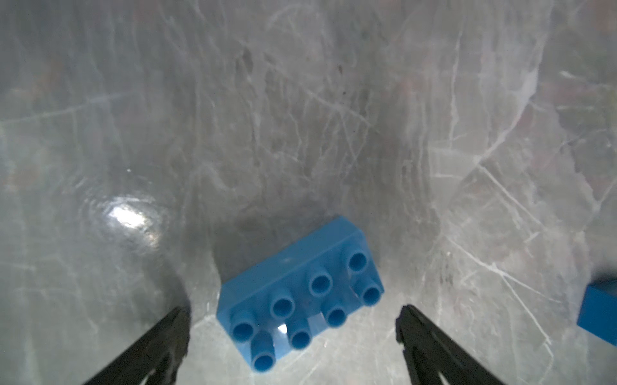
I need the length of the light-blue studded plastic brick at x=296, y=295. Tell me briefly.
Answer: 2.4in, roughly.
